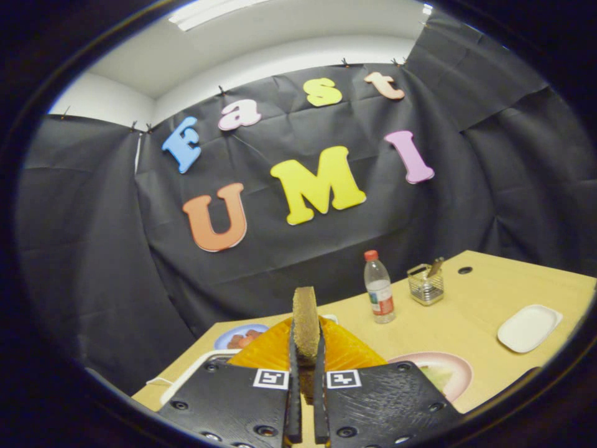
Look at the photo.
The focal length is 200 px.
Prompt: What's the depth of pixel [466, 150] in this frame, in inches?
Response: 28.0 inches

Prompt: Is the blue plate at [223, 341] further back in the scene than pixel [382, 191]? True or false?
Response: false

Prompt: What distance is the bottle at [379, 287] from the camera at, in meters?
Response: 0.425 meters

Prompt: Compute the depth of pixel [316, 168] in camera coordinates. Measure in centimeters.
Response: 83.4 centimeters

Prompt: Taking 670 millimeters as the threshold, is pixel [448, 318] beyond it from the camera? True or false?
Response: false

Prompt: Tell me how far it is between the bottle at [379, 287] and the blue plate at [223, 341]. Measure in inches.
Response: 21.1 inches

